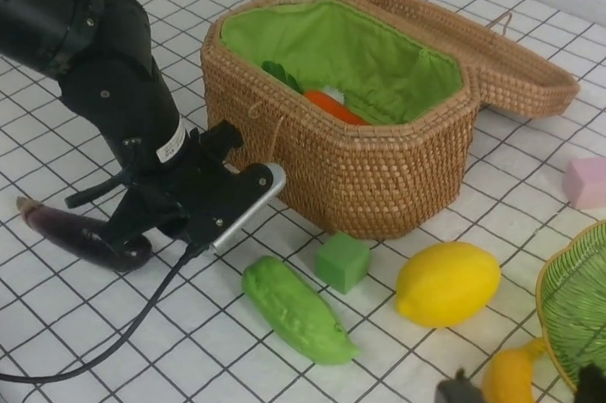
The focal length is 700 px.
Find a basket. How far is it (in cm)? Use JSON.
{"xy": [375, 176], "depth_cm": 60.0}
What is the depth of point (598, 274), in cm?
60.3
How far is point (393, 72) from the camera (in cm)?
70.8
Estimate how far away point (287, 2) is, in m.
0.719
